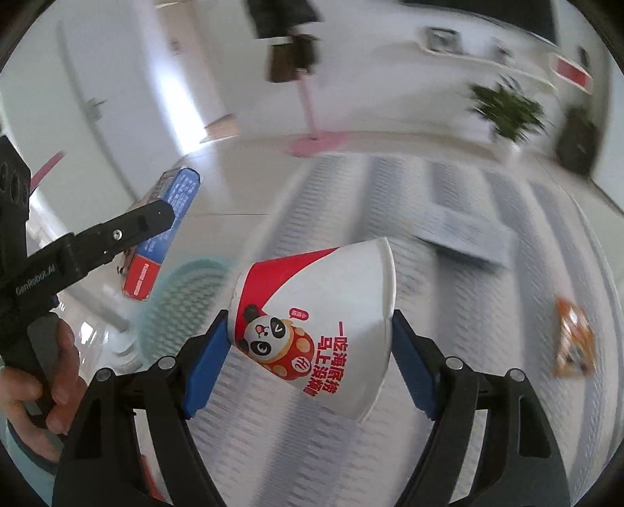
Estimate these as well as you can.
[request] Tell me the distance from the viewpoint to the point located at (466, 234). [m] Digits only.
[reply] 0.257
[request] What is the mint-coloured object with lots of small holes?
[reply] A perforated basket
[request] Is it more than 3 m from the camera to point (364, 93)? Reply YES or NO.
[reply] NO
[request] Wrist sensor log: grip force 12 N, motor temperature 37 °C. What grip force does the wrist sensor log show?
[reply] The log shows a grip force of 12 N.
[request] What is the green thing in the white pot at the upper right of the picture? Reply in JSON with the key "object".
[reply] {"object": "potted plant"}
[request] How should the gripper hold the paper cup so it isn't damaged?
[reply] Gently, without squeezing hard
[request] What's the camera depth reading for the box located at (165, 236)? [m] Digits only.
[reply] 0.153
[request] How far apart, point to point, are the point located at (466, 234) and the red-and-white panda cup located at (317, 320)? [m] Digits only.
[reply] 0.249
